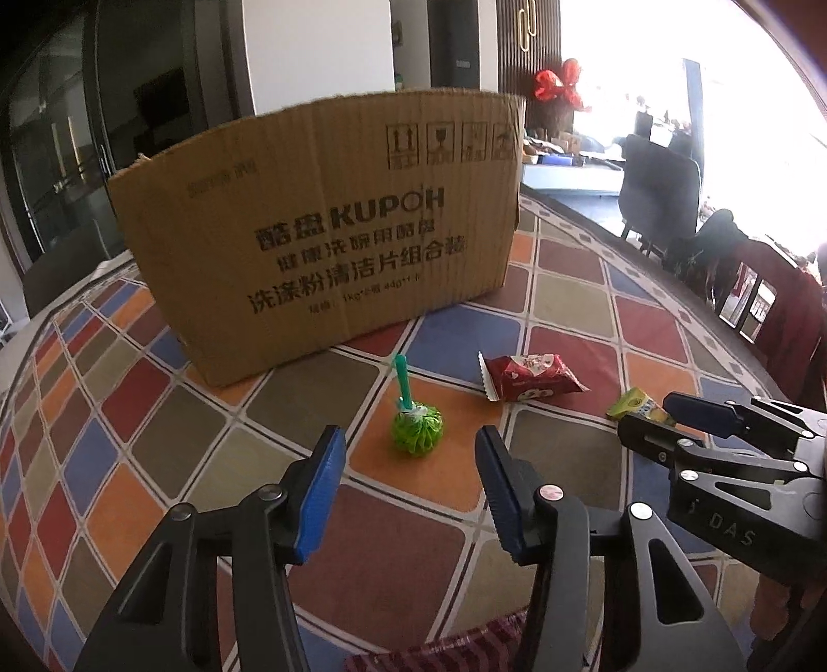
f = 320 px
Q1. If only a small patch of counter is free, is the red snack packet @ 518,376 the worse one to put there rather than the cardboard box @ 279,237?
A1. no

Q2. Which should you avoid if you want the smaller object, the cardboard box @ 279,237 or the red snack packet @ 518,376?
A2. the cardboard box

